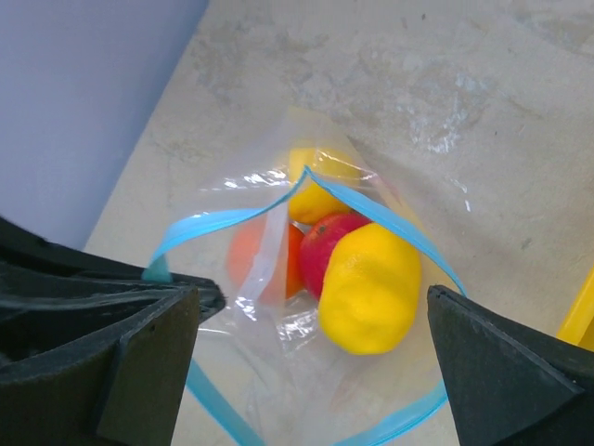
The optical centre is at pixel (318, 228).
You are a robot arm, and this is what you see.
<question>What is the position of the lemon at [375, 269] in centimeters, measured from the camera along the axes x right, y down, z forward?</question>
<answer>(3.3, 2.3, 23.1)</answer>
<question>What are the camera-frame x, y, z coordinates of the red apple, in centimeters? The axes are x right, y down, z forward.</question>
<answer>(1.3, -0.3, 30.3)</answer>
